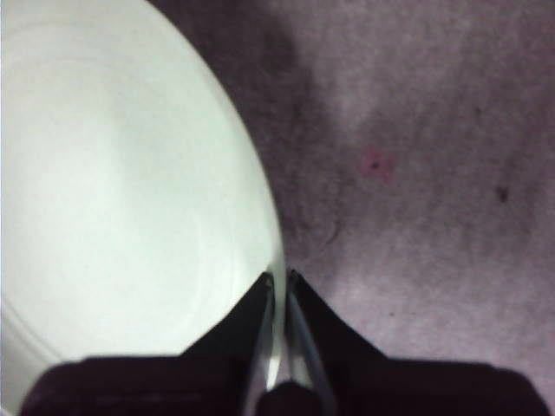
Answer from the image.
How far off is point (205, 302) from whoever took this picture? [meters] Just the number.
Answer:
0.159
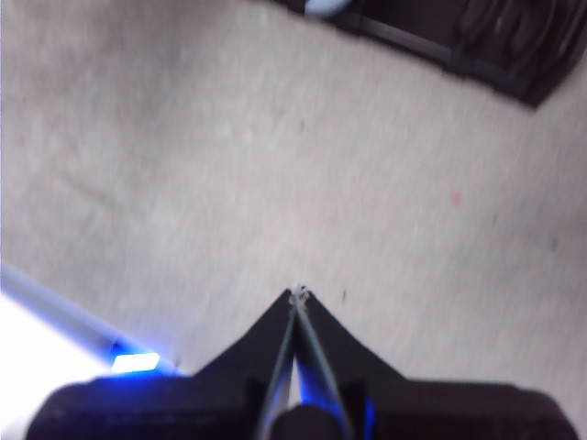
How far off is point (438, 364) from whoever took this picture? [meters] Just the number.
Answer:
0.354
